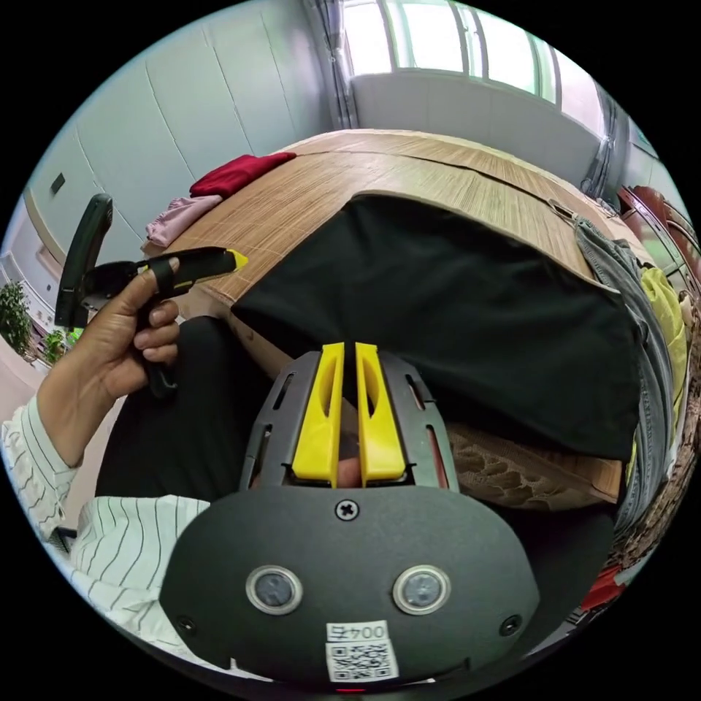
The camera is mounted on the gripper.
more distant: pixel (309, 439) or pixel (371, 209) = pixel (371, 209)
depth reading for pixel (466, 212) = 309 mm
sensor-to-pixel (284, 415) distance = 76 mm
